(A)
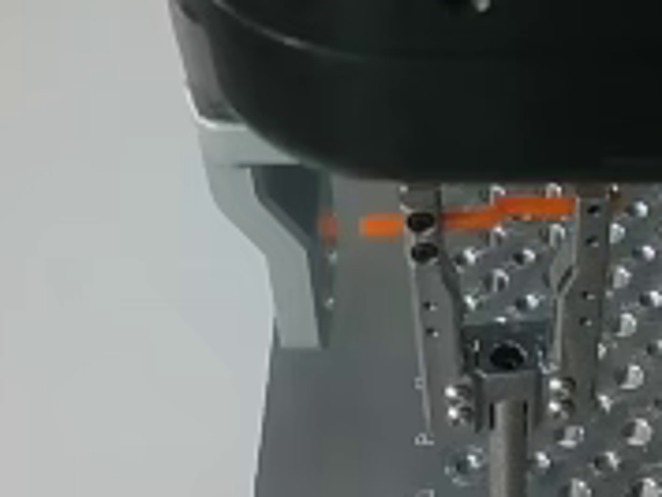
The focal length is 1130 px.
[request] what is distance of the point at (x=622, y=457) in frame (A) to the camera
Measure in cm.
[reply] 32.2 centimeters.
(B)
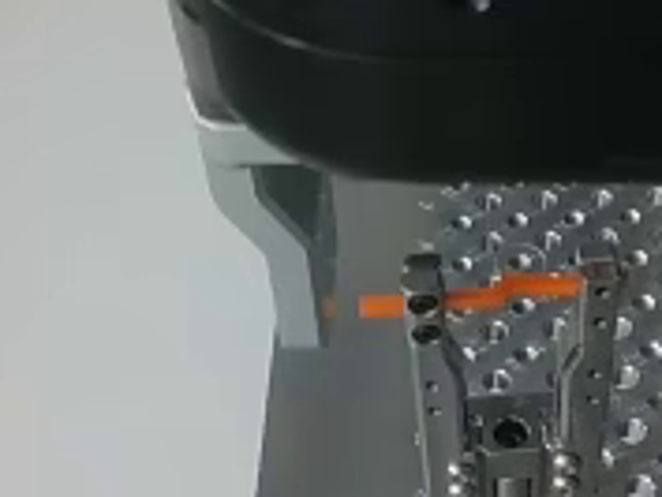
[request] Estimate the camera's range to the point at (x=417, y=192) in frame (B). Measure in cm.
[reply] Approximately 41.4 centimeters.
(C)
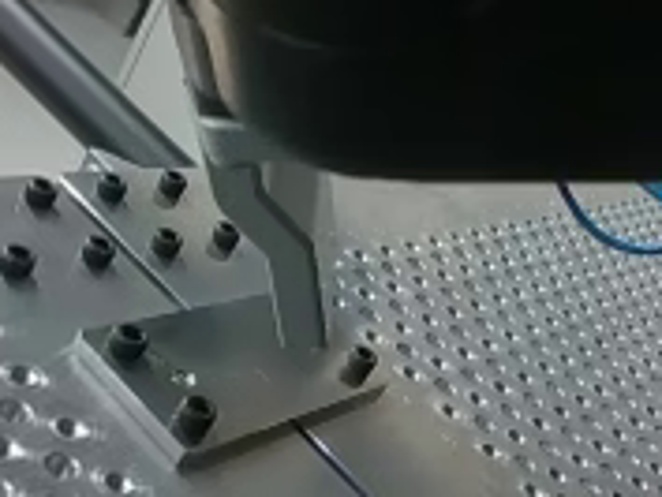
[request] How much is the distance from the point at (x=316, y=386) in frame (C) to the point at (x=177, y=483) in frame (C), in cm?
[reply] They're about 7.0 centimeters apart.
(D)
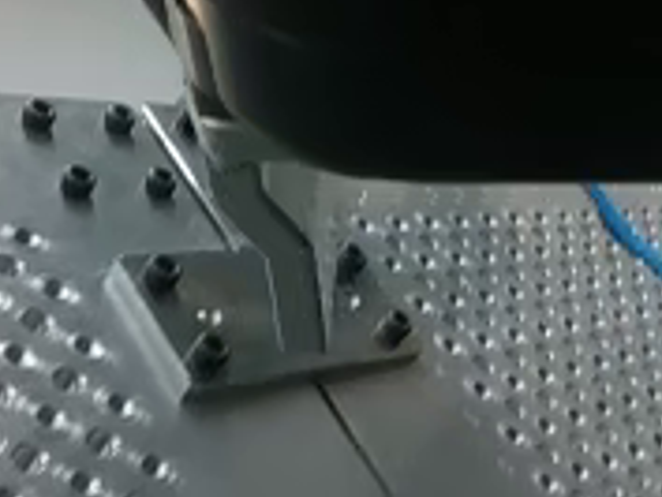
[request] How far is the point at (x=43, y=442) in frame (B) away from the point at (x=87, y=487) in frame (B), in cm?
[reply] My estimate is 2.5 centimeters.
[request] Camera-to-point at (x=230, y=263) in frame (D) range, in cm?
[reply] Roughly 36.2 centimeters.
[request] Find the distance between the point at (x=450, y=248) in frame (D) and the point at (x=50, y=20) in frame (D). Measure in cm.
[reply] Roughly 18.9 centimeters in a straight line.
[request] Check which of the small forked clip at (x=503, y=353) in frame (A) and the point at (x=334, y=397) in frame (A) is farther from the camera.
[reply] It's the point at (x=334, y=397) in frame (A).
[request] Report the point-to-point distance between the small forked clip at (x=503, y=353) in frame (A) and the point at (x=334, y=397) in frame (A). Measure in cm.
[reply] Close to 14.8 centimeters.
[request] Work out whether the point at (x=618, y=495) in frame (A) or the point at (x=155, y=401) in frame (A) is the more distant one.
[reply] The point at (x=155, y=401) in frame (A) is the more distant one.
